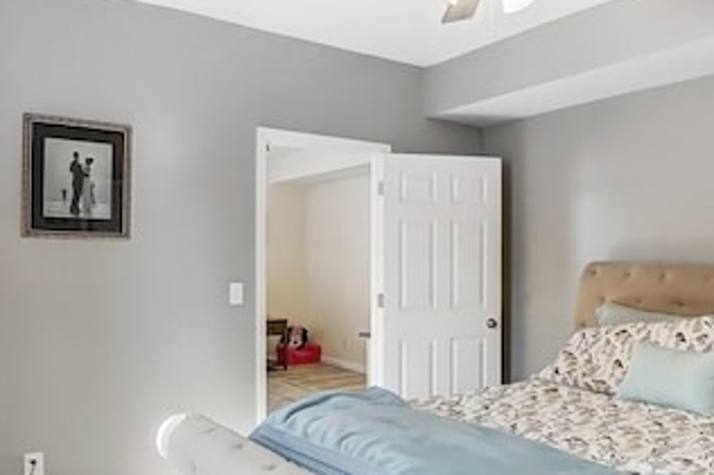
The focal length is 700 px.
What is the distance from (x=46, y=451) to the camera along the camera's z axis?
3340 mm

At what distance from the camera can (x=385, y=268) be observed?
4132 millimetres

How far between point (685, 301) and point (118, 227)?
280 centimetres

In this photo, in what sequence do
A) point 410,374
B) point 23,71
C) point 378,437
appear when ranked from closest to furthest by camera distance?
1. point 378,437
2. point 23,71
3. point 410,374

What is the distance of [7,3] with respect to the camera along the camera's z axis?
131 inches

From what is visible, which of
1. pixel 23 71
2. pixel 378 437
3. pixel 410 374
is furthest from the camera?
pixel 410 374

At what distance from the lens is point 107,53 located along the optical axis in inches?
140

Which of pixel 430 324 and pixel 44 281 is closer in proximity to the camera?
pixel 44 281

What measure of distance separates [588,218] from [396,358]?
141 cm

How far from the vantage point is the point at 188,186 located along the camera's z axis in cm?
371

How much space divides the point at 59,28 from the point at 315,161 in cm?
370

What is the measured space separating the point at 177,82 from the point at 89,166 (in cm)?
61

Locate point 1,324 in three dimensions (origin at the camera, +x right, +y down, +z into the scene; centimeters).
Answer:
(-156, 40, 328)

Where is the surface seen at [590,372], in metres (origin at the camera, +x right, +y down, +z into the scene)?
(1.09, 0.63, 3.13)

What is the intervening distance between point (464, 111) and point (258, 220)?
1.43 metres

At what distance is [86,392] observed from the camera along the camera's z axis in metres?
3.44

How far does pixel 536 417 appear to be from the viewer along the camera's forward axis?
2603 mm

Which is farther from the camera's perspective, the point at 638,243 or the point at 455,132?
the point at 455,132

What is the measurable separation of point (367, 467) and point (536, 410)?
1.10m

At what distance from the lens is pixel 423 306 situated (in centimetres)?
419

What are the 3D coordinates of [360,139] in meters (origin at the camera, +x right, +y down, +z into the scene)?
(0.04, -0.57, 4.23)

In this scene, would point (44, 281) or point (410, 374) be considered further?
point (410, 374)

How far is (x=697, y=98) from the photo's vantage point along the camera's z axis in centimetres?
347
